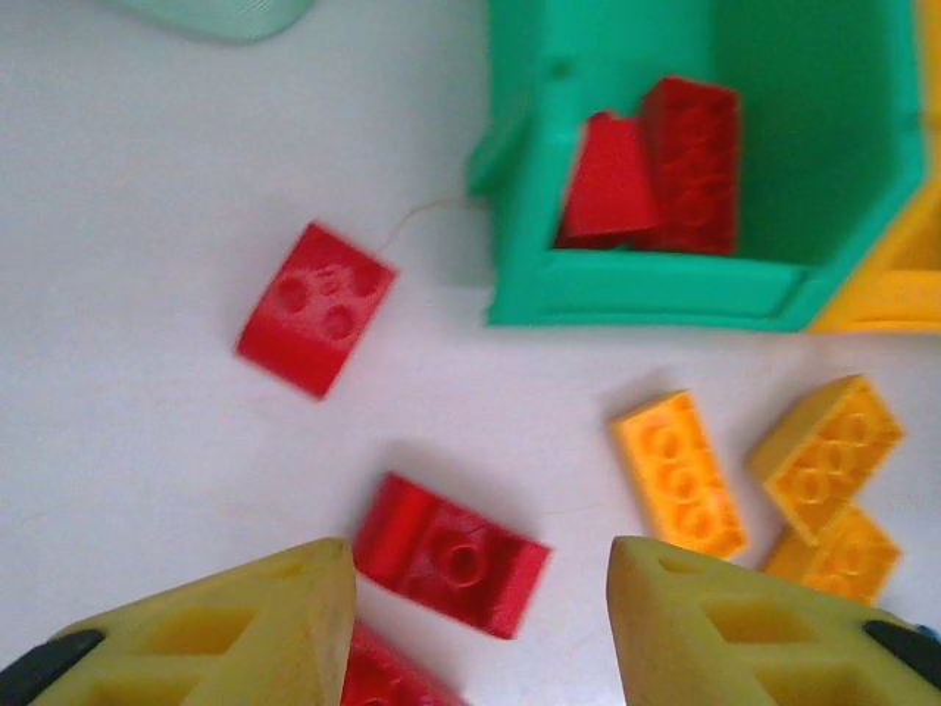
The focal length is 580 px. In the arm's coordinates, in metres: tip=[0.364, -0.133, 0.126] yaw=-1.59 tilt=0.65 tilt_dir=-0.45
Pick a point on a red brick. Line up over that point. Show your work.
Red brick: pixel (440, 547)
Where the gripper would land: (394, 502)
Error right in the image ≈ 0.014 m
Error up in the image ≈ -0.015 m
Image right, in the arm's axes = (cos(yaw), sin(yaw)) = (cos(-1.59), sin(-1.59)) = (-0.019, -1.000)
Image up, in the arm's axes = (-sin(yaw), cos(yaw)) = (1.000, -0.019)
Move = error right · image right + error up · image up = 0.014 · (-0.019, -1.000) + (-0.015) · (1.000, -0.019) = (-0.015, -0.014) m
New position = tip + move = (0.364, -0.133) + (-0.015, -0.014) = (0.349, -0.147) m
Distance to move = √((-0.015)² + (-0.014)²) = 0.021 m
Lined up before the move (within 0.02 m)? 0.021 ≥ 0.02, so no
